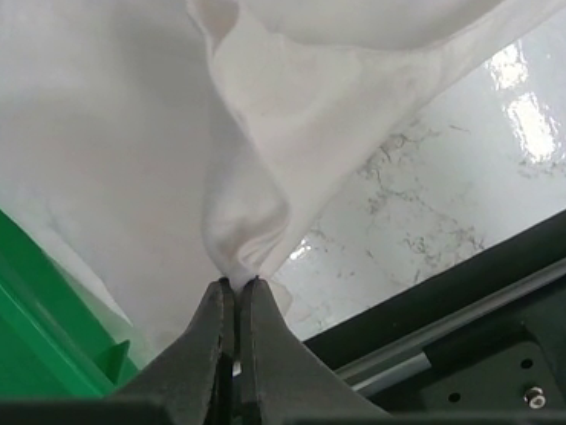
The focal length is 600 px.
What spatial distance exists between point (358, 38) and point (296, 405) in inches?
7.43

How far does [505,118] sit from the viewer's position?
270mm

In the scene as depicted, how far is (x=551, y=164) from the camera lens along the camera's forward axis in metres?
0.28

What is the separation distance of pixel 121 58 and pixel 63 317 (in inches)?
4.56

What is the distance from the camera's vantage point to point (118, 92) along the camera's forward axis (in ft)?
0.81

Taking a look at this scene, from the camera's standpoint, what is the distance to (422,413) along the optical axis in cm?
31.4

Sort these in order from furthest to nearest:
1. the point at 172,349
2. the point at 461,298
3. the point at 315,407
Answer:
1. the point at 461,298
2. the point at 172,349
3. the point at 315,407

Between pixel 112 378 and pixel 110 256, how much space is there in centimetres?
5.5

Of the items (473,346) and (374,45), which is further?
(473,346)

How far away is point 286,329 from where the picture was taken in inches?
4.27

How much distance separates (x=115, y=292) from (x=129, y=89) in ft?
0.32

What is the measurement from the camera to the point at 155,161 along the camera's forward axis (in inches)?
10.28

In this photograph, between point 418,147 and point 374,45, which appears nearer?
point 374,45

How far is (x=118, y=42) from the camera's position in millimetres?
239

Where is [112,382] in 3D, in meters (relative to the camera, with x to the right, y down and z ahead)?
(-0.074, 0.074, 0.254)

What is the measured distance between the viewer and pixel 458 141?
0.894 ft

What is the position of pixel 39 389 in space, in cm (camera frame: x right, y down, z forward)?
(-12.7, 9.2, 30.4)

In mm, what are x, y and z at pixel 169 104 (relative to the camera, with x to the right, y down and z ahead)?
(-48, -45, 250)

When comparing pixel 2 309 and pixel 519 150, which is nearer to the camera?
pixel 2 309

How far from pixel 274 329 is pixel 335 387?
26 millimetres

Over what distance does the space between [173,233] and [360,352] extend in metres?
0.12

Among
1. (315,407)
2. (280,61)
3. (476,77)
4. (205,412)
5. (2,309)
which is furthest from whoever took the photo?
(476,77)

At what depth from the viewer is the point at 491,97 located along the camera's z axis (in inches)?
10.46
